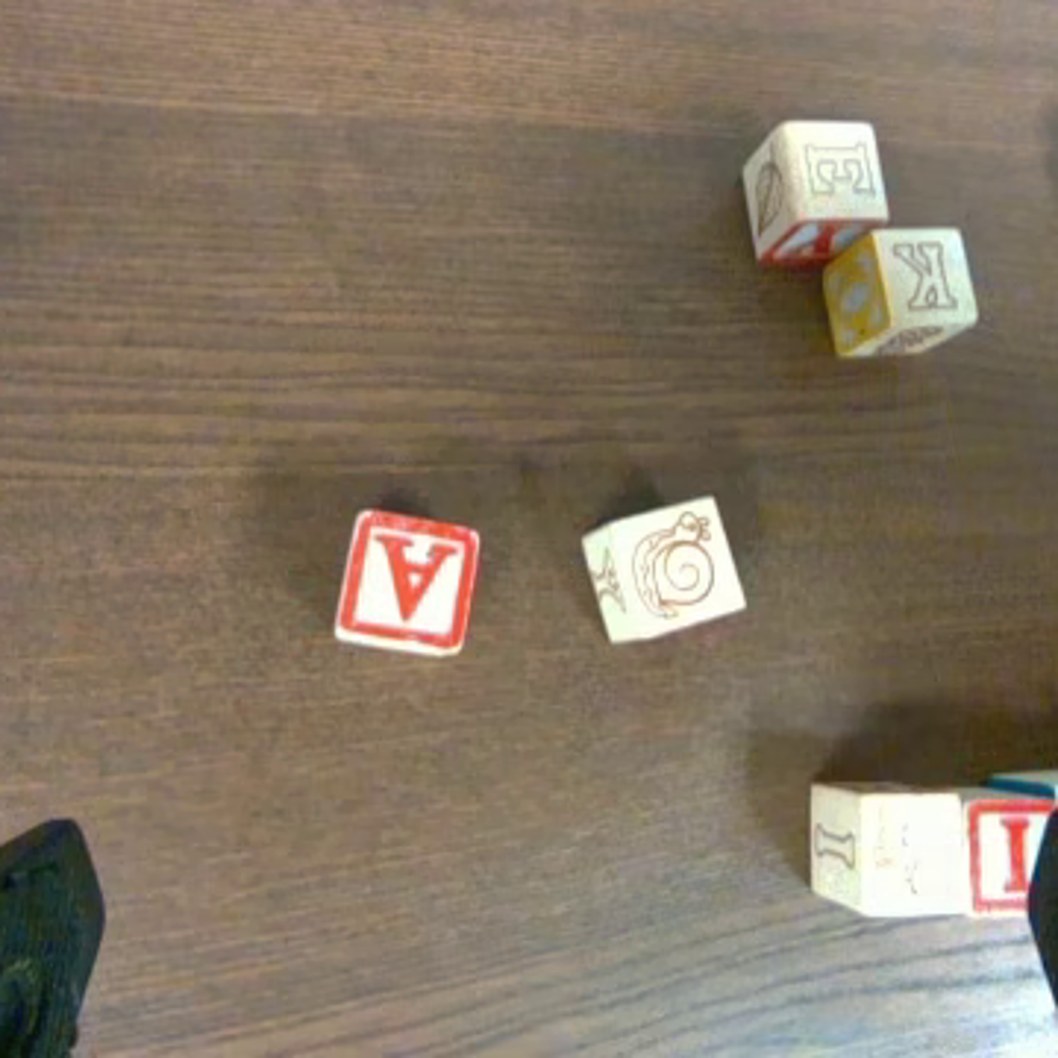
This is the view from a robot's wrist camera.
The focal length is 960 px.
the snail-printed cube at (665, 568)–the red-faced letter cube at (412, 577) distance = 6.4 cm
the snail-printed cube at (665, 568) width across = 3.8 cm
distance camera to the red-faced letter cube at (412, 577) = 22.8 cm
